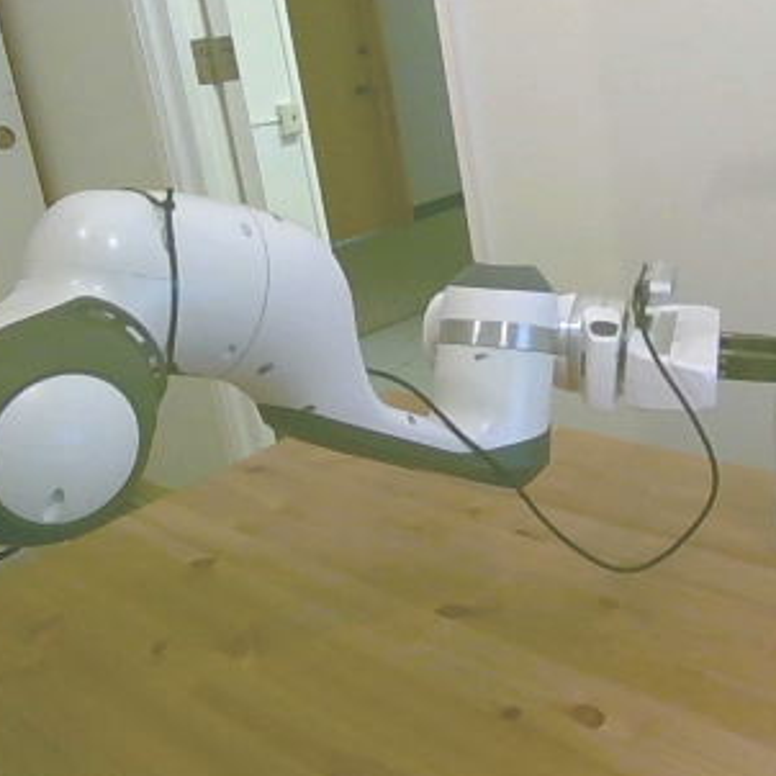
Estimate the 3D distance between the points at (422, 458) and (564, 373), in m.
0.17
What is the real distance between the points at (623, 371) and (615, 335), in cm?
2.9
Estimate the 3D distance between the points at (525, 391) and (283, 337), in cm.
20.6
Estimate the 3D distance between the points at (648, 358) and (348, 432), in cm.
24.0
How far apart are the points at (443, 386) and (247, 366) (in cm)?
18.5
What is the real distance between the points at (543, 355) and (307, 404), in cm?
19.8
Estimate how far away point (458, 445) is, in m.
0.75
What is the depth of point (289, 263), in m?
0.64
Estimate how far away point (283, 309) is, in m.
0.64
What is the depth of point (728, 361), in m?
0.84
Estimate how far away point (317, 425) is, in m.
0.68
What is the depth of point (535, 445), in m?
0.78
